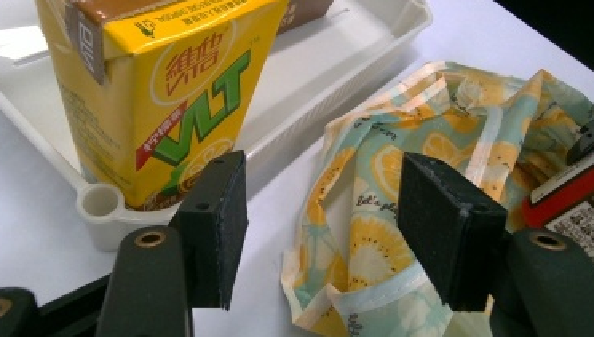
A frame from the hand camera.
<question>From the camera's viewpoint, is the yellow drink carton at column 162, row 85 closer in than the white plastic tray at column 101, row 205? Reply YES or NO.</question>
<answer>YES.</answer>
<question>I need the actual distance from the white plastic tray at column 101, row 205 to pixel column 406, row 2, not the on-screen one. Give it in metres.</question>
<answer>~0.307 m.</answer>
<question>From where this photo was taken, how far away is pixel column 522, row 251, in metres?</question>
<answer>~0.065 m.</answer>
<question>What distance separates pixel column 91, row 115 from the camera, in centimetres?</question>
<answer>~11.4 cm.</answer>
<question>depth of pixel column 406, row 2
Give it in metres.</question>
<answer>~0.321 m.</answer>
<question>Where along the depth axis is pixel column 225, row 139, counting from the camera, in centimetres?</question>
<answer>~17.0 cm.</answer>
